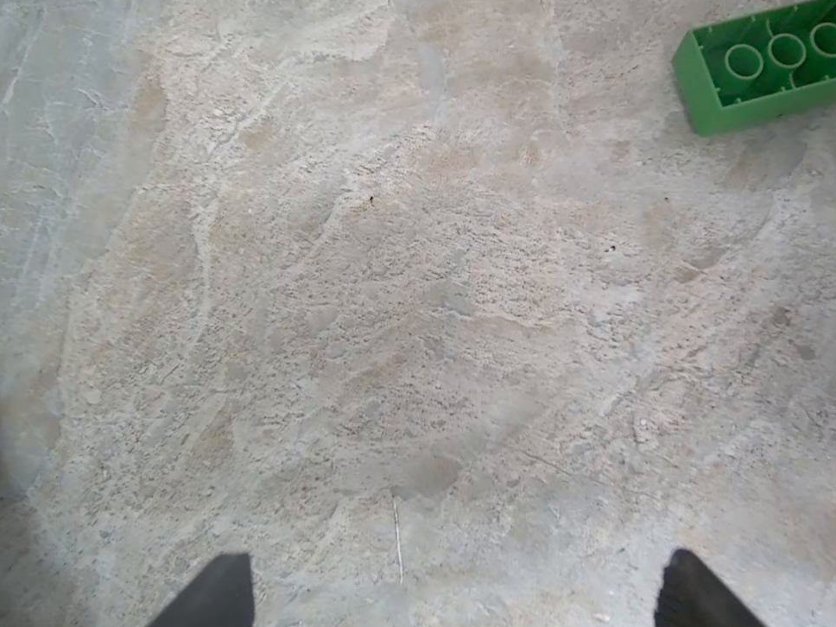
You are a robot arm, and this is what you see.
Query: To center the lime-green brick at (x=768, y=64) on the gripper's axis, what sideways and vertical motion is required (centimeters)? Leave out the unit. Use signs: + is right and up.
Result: (11, 5)
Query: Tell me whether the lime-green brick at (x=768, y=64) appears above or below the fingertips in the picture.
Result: above
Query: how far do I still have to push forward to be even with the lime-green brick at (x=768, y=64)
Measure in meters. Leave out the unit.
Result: 0.14
